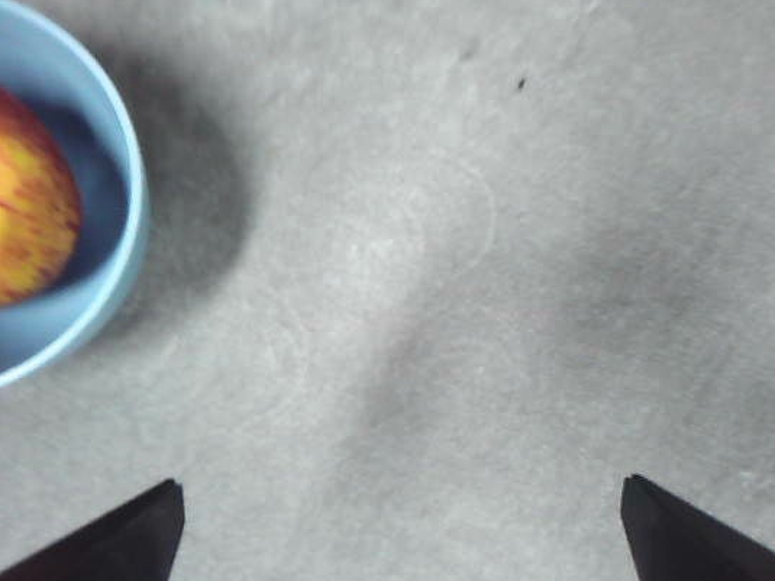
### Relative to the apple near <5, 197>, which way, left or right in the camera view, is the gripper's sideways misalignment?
Right

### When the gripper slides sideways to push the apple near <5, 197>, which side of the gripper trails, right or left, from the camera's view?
Right

